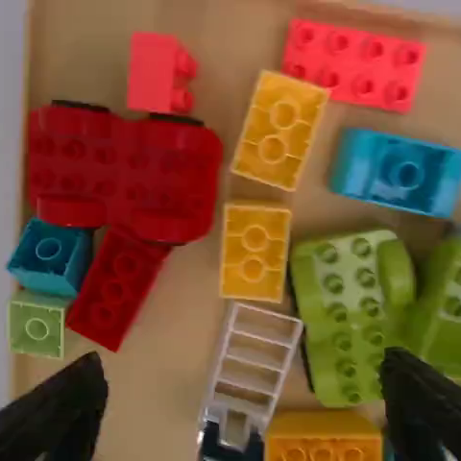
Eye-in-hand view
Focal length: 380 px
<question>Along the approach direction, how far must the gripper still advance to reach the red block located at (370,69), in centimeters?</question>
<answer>12.3</answer>
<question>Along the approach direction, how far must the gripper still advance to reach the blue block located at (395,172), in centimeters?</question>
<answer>10.0</answer>
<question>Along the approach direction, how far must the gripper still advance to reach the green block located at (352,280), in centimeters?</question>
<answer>8.9</answer>
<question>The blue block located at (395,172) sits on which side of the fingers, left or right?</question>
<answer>right</answer>
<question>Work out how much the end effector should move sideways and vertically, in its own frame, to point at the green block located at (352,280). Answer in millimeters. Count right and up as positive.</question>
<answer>+55, -32</answer>
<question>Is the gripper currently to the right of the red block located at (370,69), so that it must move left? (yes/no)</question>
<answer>no</answer>
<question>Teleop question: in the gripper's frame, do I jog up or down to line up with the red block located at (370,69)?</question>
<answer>up</answer>
